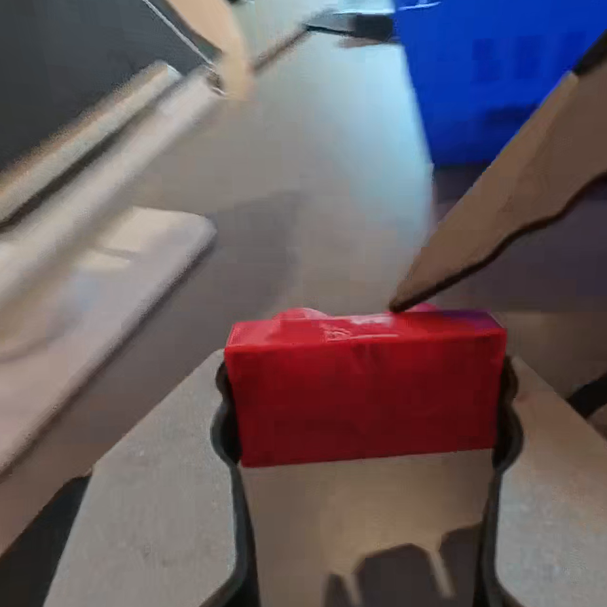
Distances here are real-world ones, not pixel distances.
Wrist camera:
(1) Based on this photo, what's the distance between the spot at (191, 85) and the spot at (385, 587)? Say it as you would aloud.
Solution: Two hundred forty-eight millimetres
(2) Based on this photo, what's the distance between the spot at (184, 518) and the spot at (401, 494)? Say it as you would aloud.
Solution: One hundred thirty-three millimetres
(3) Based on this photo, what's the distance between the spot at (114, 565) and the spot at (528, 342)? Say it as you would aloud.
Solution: Two hundred six millimetres
